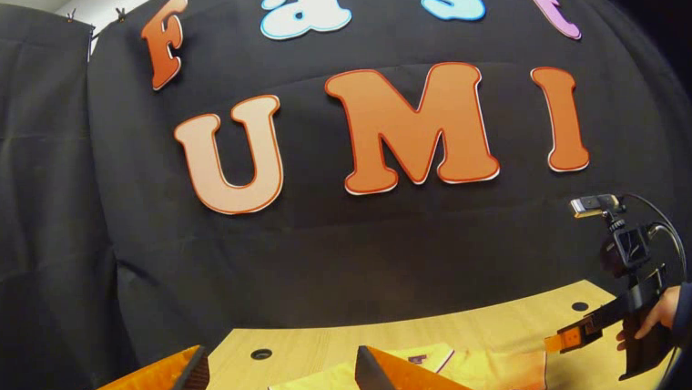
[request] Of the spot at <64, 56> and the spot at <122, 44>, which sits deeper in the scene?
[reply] The spot at <122, 44>, by depth.
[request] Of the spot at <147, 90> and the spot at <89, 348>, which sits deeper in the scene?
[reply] The spot at <147, 90>, by depth.
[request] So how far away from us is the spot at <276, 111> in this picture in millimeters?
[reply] I'd estimate 636 millimeters.
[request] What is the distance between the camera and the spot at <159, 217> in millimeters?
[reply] Roughly 644 millimeters.
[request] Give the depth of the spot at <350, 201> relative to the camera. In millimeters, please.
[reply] Estimated at 645 millimeters.
